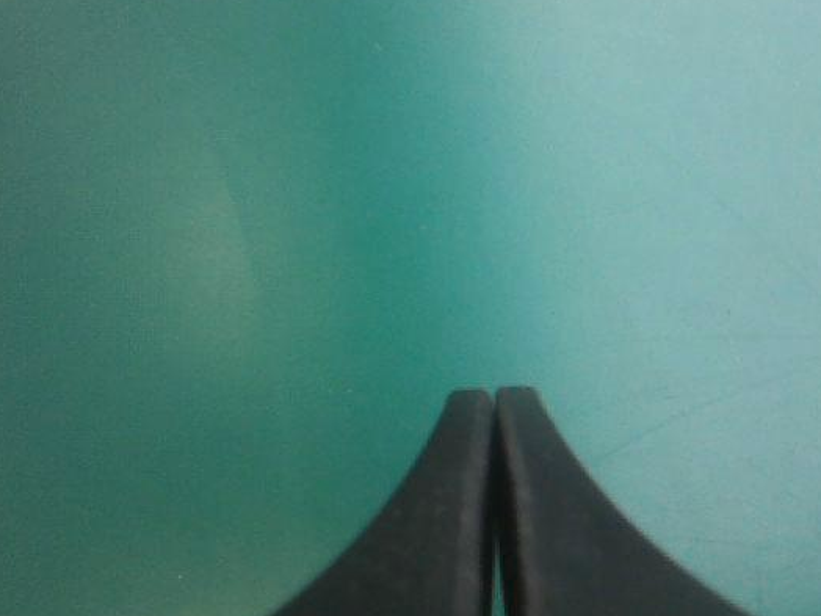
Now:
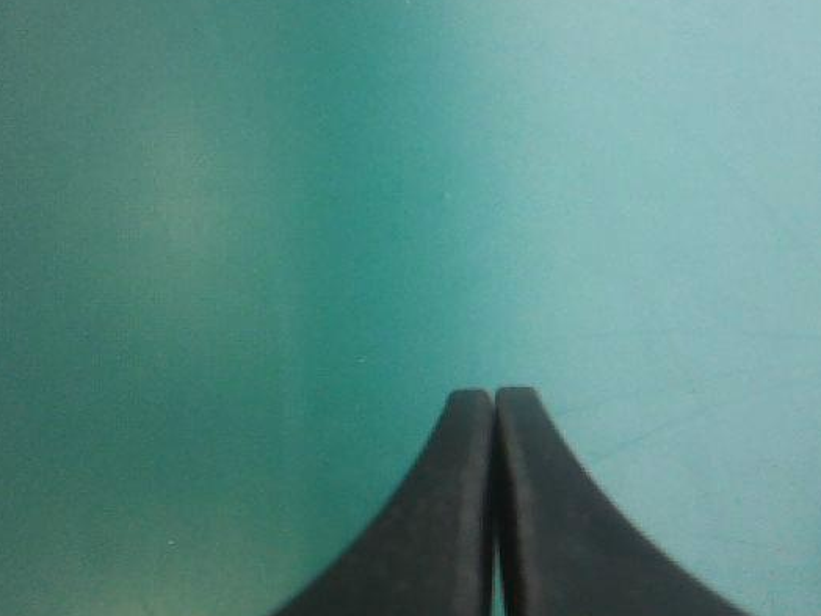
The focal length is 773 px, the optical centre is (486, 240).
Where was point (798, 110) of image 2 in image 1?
[760, 119]
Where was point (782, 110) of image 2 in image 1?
[745, 120]
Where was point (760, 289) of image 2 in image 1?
[732, 294]
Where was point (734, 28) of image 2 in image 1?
[693, 46]
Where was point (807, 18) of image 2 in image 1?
[765, 29]
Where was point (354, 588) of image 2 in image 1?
on the gripper
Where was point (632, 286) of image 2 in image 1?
[607, 301]
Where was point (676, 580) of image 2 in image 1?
on the gripper
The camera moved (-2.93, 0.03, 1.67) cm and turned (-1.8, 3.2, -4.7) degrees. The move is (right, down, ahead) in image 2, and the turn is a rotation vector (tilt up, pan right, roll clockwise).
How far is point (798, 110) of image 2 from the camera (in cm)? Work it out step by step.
Match in image 1: (760, 119)
Lens distortion: small
With the camera's turn undone = (760, 119) rotated by (1.8, -3.2, 4.7) degrees = (723, 117)
Parallax in x = 723 − 798 = -75 px
Pixels from centre = 723 − 486 = 237 px
Depth = (focal length × move right − pixels from centre × move ahead) ÷ parallax = (773 × (-2.93) − 237 × 1.67) ÷ (-75) = (-2264.89 − 395.79) ÷ (-75) = -2660.68 ÷ (-75) = 35.5 cm
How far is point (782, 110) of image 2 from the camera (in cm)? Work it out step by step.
Match in image 1: (745, 120)
Lens distortion: small
With the camera's turn undone = (745, 120) rotated by (1.8, -3.2, 4.7) degrees = (709, 117)
Parallax in x = 709 − 782 = -73 px
Pixels from centre = 709 − 486 = 223 px
Depth = (focal length × move right − pixels from centre × move ahead) ÷ parallax = (773 × (-2.93) − 223 × 1.67) ÷ (-73) = (-2264.89 − 372.41) ÷ (-73) = -2637.3 ÷ (-73) = 36.1 cm
